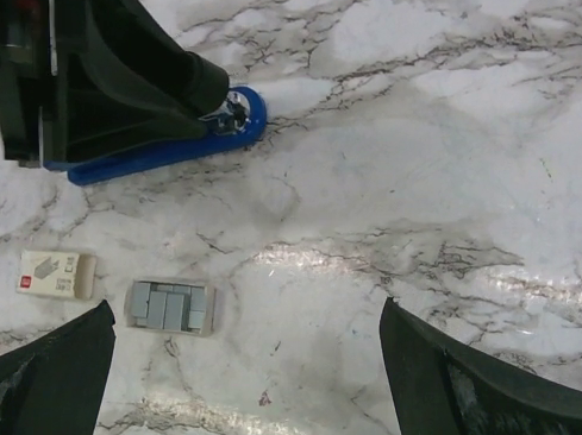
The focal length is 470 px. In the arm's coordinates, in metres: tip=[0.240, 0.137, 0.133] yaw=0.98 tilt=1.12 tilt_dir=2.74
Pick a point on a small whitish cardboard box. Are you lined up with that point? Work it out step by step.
Small whitish cardboard box: pixel (51, 273)
Where the gripper would land if lowered straight down: (334, 335)
Gap right in the picture ≈ -0.189 m
Gap up in the picture ≈ 0.045 m
Picture right, in the arm's axes = (cos(yaw), sin(yaw)) = (cos(0.98), sin(0.98)) = (0.557, 0.830)
Picture up, in the arm's axes = (-sin(yaw), cos(yaw)) = (-0.830, 0.557)
Move = gap right × picture right + gap up × picture up = -0.189 × (0.557, 0.830) + 0.045 × (-0.830, 0.557) = (-0.143, -0.132) m
Goal = tip + move = (0.240, 0.137) + (-0.143, -0.132) = (0.097, 0.005) m
Distance to move = √((-0.143)² + (-0.132)²) = 0.195 m
Lined up (within 0.02 m)? 0.195 ≥ 0.02, so no
